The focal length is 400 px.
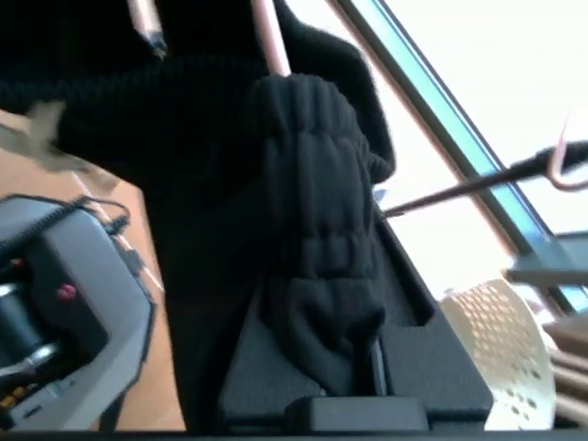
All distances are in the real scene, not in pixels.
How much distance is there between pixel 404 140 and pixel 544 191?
0.459 metres

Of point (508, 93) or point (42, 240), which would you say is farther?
point (508, 93)

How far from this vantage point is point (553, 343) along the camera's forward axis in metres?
1.194

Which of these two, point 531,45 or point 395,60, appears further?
point 395,60

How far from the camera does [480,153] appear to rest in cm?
124.4

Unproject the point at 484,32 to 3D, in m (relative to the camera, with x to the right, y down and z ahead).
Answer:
(0.503, -0.497, 1.024)

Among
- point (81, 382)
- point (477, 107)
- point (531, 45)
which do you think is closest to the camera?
point (81, 382)

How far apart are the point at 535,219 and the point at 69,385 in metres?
1.396

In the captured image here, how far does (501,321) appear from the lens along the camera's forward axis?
104.6 cm

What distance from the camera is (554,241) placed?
120.9cm

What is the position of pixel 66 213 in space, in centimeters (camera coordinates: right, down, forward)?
(-47.0, -1.4, 81.1)

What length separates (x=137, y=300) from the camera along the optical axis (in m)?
0.829

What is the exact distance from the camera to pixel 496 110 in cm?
115.1

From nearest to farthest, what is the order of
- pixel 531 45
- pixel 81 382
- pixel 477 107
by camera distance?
pixel 81 382 < pixel 531 45 < pixel 477 107

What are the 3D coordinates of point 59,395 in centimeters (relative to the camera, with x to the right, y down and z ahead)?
(-50.6, 37.7, 84.3)

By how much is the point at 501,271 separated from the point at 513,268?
44 mm

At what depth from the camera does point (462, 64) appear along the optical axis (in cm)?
115.0

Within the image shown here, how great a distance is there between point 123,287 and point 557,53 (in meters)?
1.108

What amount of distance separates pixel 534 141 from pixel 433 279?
499 millimetres

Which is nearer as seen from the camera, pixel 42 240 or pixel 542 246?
pixel 42 240

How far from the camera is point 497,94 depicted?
1.113 metres

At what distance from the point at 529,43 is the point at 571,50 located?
10.0 cm

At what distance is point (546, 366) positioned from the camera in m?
0.928
